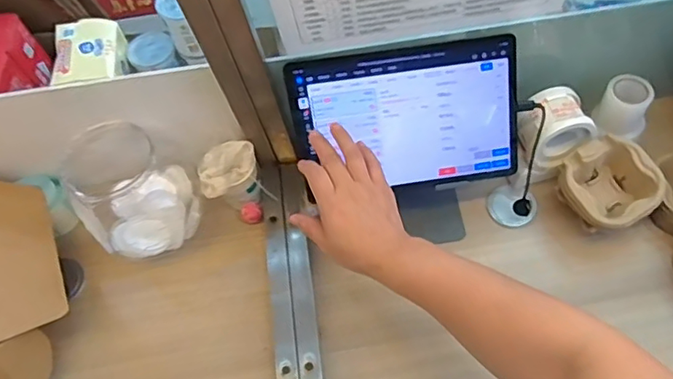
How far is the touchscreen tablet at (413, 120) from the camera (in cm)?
60.9
